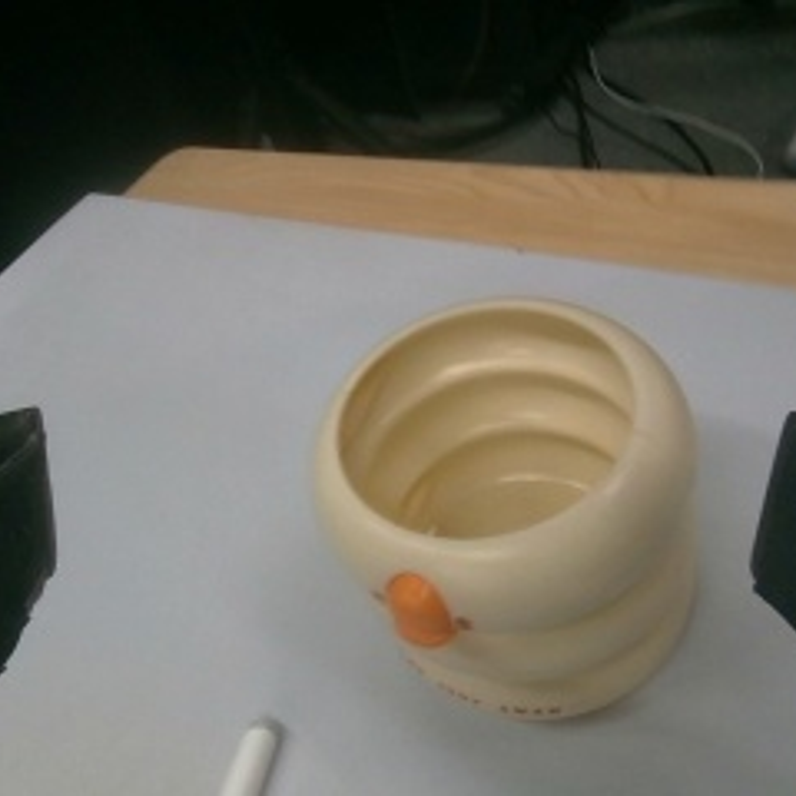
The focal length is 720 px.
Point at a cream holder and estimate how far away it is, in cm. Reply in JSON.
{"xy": [505, 452], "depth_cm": 23.7}
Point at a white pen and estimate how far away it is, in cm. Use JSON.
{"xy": [253, 754], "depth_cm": 24.3}
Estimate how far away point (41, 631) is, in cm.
32.3
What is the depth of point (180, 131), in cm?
141.8
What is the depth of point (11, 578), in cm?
7.7
